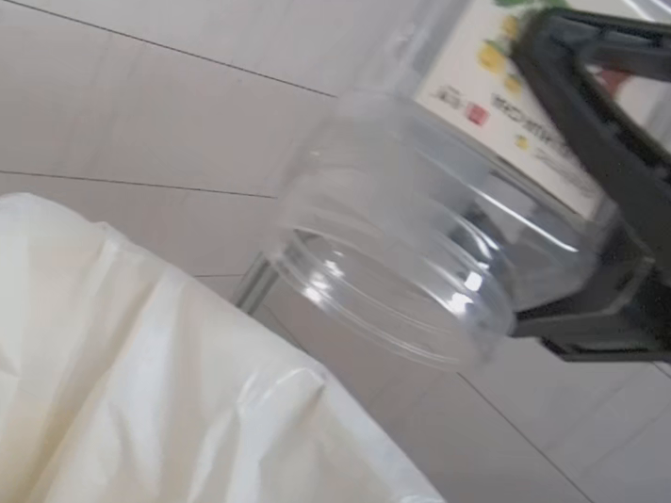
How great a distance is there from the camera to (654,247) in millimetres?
231

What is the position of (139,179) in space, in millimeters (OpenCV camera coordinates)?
(-199, -70, 634)

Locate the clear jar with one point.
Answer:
(392, 253)

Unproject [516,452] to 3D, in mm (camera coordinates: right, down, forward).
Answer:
(186, 213, 790)

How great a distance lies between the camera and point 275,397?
0.307 metres

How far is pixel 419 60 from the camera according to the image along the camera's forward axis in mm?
232

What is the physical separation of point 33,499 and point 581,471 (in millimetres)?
609

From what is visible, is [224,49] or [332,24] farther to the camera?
[332,24]

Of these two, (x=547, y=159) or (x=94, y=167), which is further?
(x=94, y=167)

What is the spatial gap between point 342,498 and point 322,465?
0.016 meters

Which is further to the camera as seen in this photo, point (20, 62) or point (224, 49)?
point (224, 49)

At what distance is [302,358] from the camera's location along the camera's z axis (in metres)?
0.315

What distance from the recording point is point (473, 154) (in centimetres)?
23.0

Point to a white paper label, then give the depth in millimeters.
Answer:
[477,58], 235 millimeters

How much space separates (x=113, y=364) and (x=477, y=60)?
0.195 m

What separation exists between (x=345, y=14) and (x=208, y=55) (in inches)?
6.74

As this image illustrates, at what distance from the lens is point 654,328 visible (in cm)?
24.5

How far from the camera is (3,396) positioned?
0.268m

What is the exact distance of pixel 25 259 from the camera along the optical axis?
25.7cm
